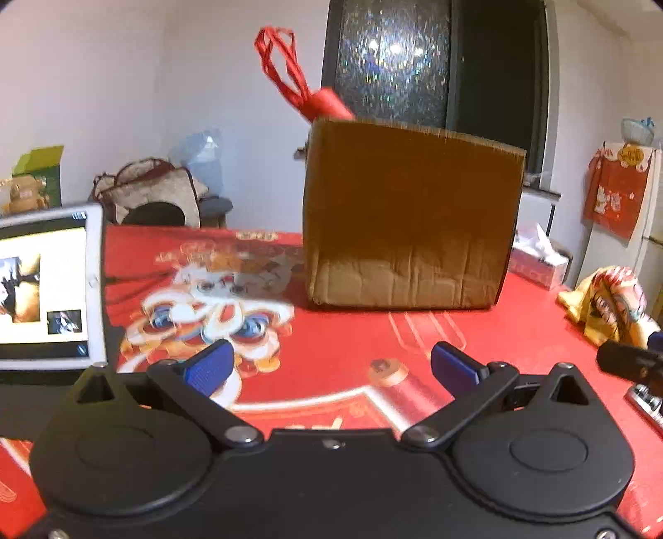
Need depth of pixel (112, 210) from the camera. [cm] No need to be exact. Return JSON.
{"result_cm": 84}
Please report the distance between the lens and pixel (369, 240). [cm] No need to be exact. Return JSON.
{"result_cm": 40}
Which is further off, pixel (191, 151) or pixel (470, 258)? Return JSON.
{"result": "pixel (191, 151)"}
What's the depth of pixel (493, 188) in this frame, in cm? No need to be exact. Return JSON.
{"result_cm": 37}
